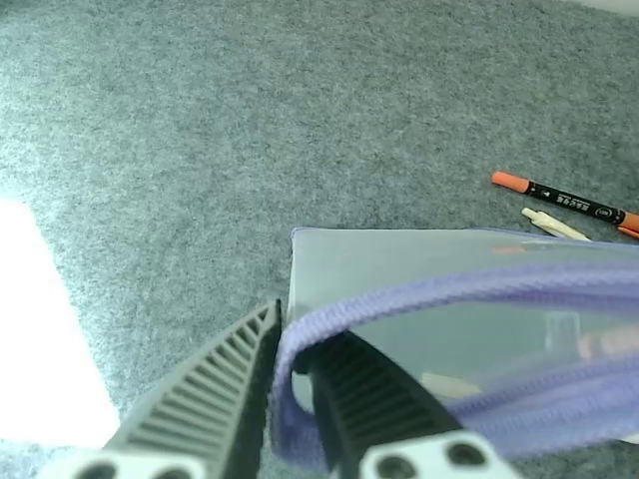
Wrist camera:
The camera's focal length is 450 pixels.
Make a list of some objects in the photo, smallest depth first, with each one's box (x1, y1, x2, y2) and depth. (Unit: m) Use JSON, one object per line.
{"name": "beige pen", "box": [521, 208, 590, 241], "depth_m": 0.329}
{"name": "orange and black marker", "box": [491, 172, 639, 239], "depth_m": 0.334}

